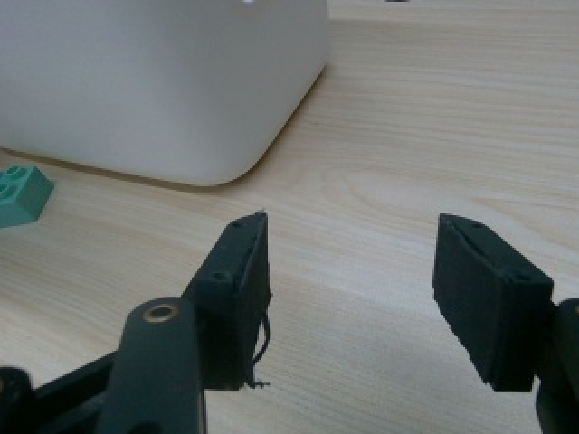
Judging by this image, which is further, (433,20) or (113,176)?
(433,20)

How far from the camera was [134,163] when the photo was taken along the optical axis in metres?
0.226

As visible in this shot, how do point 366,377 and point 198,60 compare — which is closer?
point 366,377

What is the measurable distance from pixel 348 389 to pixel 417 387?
25mm

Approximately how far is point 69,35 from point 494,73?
0.803ft

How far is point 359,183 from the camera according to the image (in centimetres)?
21.1

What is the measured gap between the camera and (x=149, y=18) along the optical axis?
150 millimetres

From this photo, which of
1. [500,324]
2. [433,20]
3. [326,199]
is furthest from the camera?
[433,20]

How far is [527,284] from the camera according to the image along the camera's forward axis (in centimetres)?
6.6

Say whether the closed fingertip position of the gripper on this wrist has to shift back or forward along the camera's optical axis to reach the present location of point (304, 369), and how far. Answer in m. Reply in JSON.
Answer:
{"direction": "forward", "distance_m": 0.040}

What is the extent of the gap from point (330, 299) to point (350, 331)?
0.017m

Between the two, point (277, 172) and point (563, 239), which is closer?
point (563, 239)

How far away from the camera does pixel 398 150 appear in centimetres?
22.2

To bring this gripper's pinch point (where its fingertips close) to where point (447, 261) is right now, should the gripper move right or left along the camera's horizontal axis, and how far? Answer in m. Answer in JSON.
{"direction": "right", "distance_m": 0.020}

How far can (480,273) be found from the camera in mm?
75

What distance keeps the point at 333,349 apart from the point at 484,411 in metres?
0.057

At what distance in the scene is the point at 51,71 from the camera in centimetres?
18.8

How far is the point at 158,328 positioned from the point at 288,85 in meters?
0.194

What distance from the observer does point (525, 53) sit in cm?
26.3

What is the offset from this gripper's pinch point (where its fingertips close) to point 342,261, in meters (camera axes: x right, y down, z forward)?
(0.008, 0.012, 0.070)

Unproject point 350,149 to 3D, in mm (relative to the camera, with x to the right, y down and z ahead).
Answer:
(36, -40, 231)

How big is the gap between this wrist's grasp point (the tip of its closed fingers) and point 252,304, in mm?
41

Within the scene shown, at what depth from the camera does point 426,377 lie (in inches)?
5.53

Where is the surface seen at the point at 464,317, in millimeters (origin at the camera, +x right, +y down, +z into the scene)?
(38, 22, 82)

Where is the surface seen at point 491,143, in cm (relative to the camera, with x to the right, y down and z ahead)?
(11.3, -4.1, 21.2)

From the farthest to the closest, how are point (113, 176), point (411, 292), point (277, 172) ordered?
point (113, 176)
point (277, 172)
point (411, 292)
